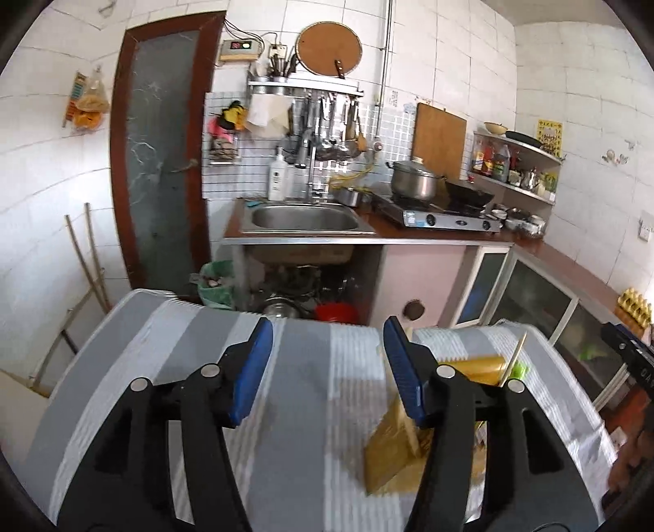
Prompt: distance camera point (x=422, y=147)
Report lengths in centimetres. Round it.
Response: 139 centimetres

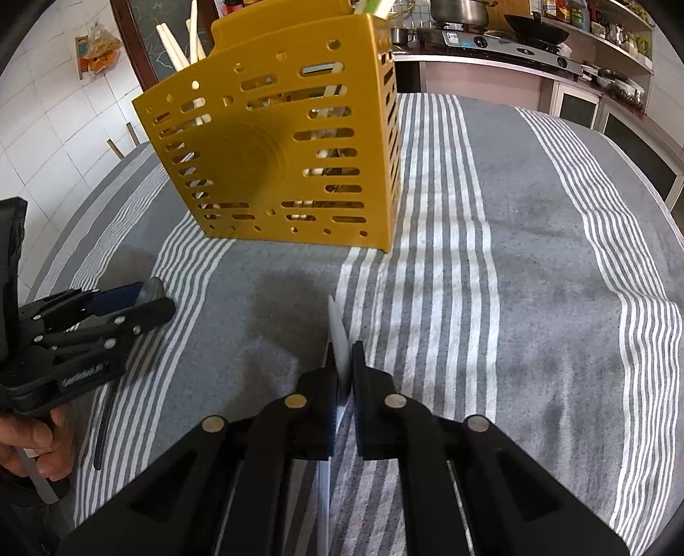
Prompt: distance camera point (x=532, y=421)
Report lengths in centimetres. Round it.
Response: 9 centimetres

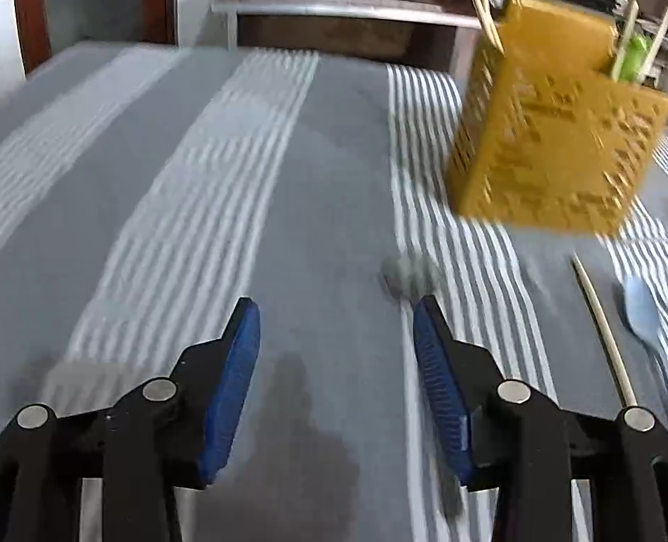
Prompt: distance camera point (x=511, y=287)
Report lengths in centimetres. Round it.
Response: 27 centimetres

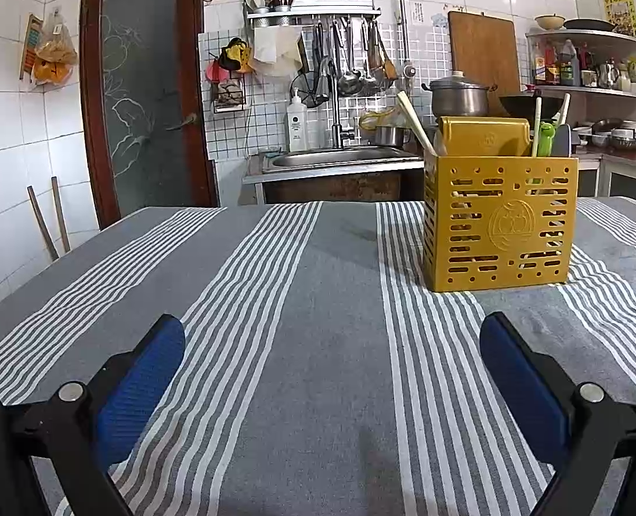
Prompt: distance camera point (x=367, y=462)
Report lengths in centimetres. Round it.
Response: 17 centimetres

